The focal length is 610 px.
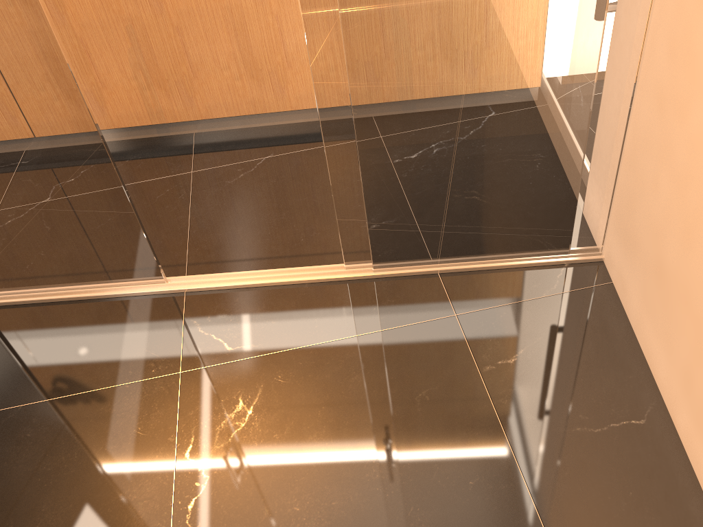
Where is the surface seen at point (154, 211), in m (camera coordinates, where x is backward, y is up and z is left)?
(-2.92, 0.25, 0.94)

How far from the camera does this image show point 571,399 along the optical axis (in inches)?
73.9

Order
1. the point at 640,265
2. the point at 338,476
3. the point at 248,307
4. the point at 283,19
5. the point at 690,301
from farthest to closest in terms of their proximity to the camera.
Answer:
the point at 283,19, the point at 248,307, the point at 640,265, the point at 338,476, the point at 690,301

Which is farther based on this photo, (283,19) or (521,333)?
(283,19)

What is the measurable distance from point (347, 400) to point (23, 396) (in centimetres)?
116

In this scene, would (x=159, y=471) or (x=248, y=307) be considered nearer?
(x=159, y=471)

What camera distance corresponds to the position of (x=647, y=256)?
1.88 metres

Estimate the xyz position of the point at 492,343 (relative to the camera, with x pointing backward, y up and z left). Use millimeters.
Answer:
(-2078, -273, -481)

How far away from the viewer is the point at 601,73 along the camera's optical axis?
1822 mm

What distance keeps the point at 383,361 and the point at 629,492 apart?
2.70ft

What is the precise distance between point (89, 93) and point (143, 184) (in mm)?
624

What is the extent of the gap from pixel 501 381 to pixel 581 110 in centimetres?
89

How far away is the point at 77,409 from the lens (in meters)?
2.08

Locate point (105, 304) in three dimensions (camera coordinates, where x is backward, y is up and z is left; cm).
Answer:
(-247, -17, 100)

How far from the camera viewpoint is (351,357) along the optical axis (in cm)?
211

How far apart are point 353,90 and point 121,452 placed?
4.44 ft

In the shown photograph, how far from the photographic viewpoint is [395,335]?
7.07 ft

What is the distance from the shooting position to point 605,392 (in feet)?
6.17

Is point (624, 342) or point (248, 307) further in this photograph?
point (248, 307)

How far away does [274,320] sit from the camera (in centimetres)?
228

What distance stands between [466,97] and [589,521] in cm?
125

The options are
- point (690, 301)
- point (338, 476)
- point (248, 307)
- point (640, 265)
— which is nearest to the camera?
point (690, 301)

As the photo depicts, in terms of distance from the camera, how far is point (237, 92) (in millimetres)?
3230
